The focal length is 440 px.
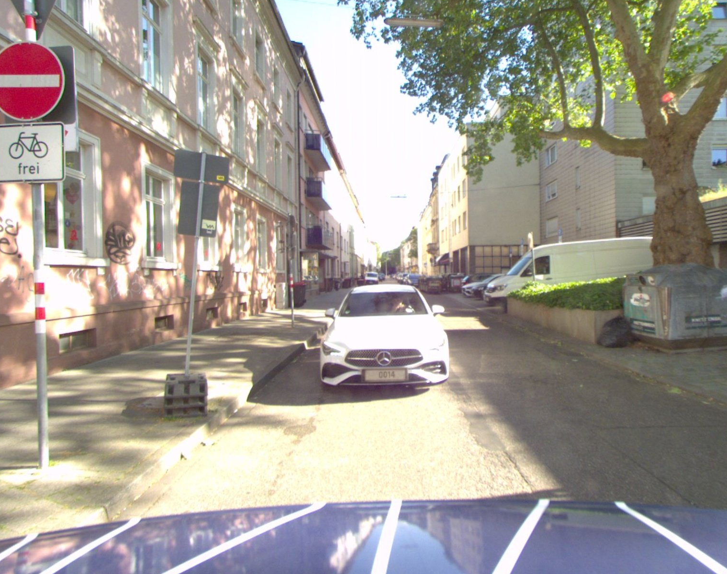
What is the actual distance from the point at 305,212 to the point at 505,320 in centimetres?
1435

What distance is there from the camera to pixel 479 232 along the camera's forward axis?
35308 millimetres

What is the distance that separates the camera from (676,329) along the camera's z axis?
7322 mm

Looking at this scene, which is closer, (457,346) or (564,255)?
(457,346)

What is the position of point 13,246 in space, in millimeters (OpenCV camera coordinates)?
(-4419, -524, 5930)

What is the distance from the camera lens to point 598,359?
8138 mm

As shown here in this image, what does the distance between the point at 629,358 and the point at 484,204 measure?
2884 centimetres

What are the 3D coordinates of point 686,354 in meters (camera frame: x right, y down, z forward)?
(5.91, 1.24, 7.50)

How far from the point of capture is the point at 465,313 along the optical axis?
18.2 meters

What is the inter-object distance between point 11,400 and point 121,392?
1155 mm

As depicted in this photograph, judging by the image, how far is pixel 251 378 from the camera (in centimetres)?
715

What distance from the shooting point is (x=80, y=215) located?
734cm

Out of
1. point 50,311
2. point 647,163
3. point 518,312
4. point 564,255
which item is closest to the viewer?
point 50,311

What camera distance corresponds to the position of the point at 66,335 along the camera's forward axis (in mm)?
6707

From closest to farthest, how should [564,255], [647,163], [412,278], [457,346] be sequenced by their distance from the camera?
[457,346]
[647,163]
[564,255]
[412,278]

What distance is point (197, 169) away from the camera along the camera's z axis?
5.20m

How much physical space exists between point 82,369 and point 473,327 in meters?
10.2

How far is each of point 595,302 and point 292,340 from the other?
7184mm

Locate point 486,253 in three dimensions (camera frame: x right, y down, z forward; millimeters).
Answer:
(10444, -2838, 35659)

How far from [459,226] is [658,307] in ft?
109

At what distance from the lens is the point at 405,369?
224 inches

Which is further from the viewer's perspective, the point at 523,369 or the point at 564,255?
the point at 564,255
